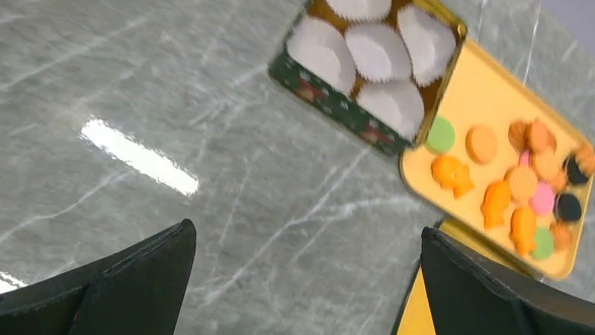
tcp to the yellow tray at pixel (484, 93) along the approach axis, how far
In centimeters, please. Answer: Close to 34.4 centimeters.
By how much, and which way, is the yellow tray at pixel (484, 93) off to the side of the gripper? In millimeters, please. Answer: 213 millimeters right or so.
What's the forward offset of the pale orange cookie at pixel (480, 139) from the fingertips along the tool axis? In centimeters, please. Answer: About 27.9 centimeters, forward only.
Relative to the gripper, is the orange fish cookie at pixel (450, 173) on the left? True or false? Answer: False.
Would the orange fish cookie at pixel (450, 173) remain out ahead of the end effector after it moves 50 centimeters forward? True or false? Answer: False.
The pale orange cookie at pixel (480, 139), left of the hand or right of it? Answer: My answer: right.
